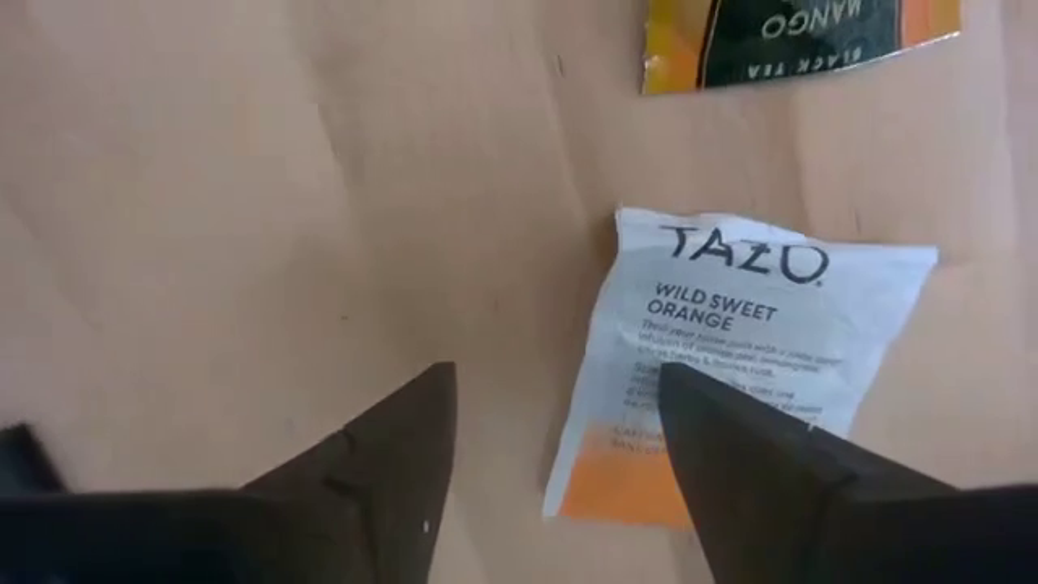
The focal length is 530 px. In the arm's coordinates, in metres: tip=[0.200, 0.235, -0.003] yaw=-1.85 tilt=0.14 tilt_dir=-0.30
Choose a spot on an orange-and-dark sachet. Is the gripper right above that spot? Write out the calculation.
Orange-and-dark sachet: at (793, 38)
Spot straight below the gripper: (561, 369)
Gap right in the picture: about 0.044 m
Gap up in the picture: about 0.069 m
Picture right, in the arm's axes = (cos(yaw), sin(yaw)) = (cos(-1.85), sin(-1.85)) = (-0.276, -0.961)
Picture up, in the arm's axes = (-sin(yaw), cos(yaw)) = (0.961, -0.276)
Move = gap right * picture right + gap up * picture up = 0.044 * (-0.276, -0.961) + 0.069 * (0.961, -0.276) = (0.054, -0.061) m
Target = tip + move = (0.200, 0.235) + (0.054, -0.061) = (0.254, 0.174) m
Distance to move = sqrt(0.054^2 + (-0.061)^2) = 0.081 m
Lined up (within 0.02 m)? 0.081 >= 0.02, so no
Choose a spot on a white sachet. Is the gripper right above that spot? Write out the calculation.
White sachet: at (746, 365)
Spot straight below the gripper: (561, 369)
Gap right in the picture: about 0.040 m
Gap up in the picture: about 0.002 m
Picture right, in the arm's axes = (cos(yaw), sin(yaw)) = (cos(-1.85), sin(-1.85)) = (-0.276, -0.961)
Picture up, in the arm's axes = (-sin(yaw), cos(yaw)) = (0.961, -0.276)
Move = gap right * picture right + gap up * picture up = 0.040 * (-0.276, -0.961) + 0.002 * (0.961, -0.276) = (-0.009, -0.039) m
Target = tip + move = (0.200, 0.235) + (-0.009, -0.039) = (0.191, 0.196) m
Distance to move = sqrt((-0.009)^2 + (-0.039)^2) = 0.040 m
Lined up (within 0.02 m)? 0.040 >= 0.02, so no
